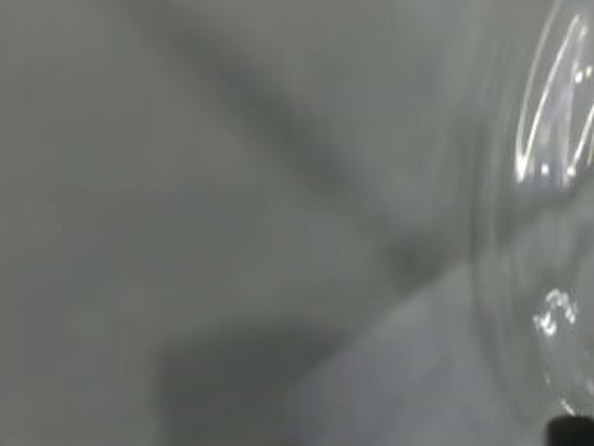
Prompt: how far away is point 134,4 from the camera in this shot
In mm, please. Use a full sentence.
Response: The camera is separated from point 134,4 by 110 mm.

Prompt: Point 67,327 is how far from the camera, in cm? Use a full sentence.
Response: The estimated depth of point 67,327 from the camera is 10.9 cm.

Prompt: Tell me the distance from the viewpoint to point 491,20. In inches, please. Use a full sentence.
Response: Looking through the camera, point 491,20 is about 6.0 in away.

